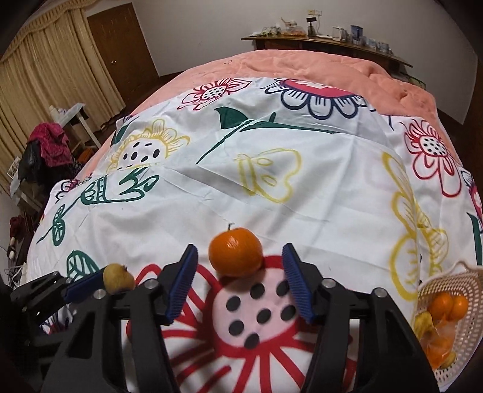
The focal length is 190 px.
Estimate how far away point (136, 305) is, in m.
0.060
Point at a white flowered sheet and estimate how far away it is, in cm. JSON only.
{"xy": [373, 201], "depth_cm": 13.2}
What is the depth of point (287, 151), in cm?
17.7
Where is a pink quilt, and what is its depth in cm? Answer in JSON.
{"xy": [344, 75], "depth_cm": 43.0}
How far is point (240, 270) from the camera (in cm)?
12.3
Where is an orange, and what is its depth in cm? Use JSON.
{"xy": [235, 254], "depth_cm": 12.1}
